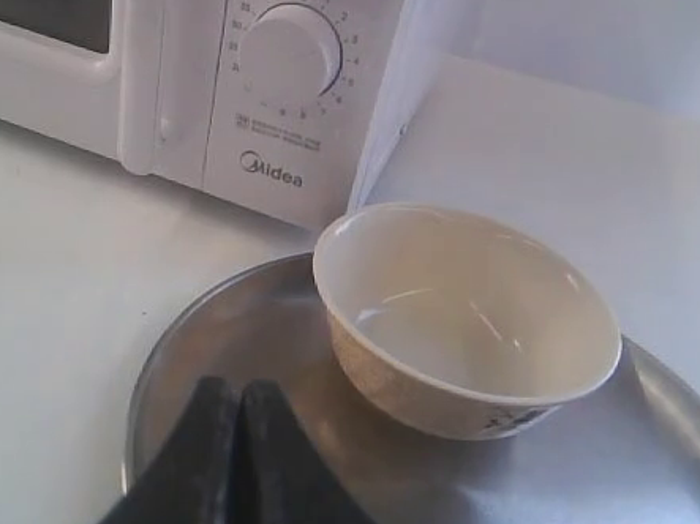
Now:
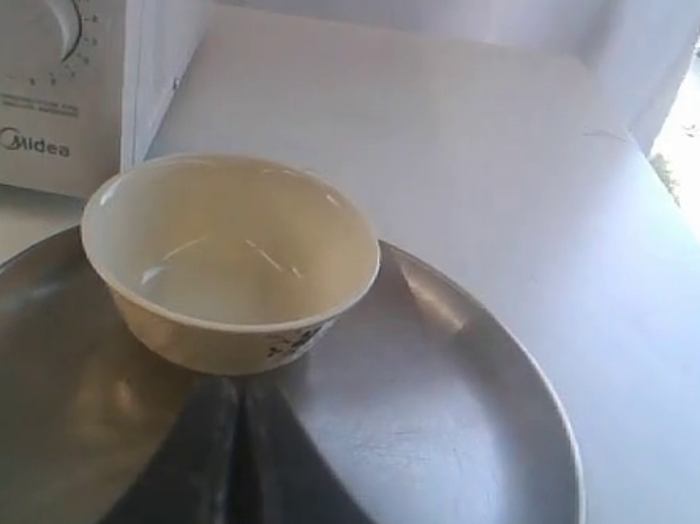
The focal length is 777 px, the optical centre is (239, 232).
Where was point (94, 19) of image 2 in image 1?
[355, 61]
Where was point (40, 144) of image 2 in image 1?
[277, 171]
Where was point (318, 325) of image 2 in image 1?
[544, 408]
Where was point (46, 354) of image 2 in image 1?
[257, 374]
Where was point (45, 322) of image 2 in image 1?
[258, 343]
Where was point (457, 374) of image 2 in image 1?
[686, 490]
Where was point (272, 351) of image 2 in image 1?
[492, 422]
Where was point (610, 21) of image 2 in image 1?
out of view
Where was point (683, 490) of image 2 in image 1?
out of view
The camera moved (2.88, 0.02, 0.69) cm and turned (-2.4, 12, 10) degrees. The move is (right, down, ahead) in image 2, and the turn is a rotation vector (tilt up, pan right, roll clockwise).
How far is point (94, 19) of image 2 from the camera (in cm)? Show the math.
Match in image 1: (355, 61)
Lens distortion: small
Without the rotation = (355, 61) rotated by (2.4, -12, -10) degrees = (158, 24)
Parallax in x = 158 - 94 = 64 px
Pixels from centre = 158 - 239 = -81 px
Depth = (focal length * move right - pixels from centre * move ahead) / parallax = (777 * 2.88 - (-81) * 0.69) / 64 = (2237.76 - (-55.89)) / 64 = 2293.65 / 64 = 35.8 cm
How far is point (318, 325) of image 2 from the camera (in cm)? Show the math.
Match in image 1: (544, 408)
Lens distortion: small
Without the rotation = (544, 408) rotated by (2.4, -12, -10) degrees = (388, 327)
Parallax in x = 388 - 318 = 70 px
Pixels from centre = 388 - 239 = 149 px
Depth = (focal length * move right - pixels from centre * move ahead) / parallax = (777 * 2.88 - 149 * 0.69) / 70 = (2237.76 - 102.81) / 70 = 2134.95 / 70 = 30.5 cm
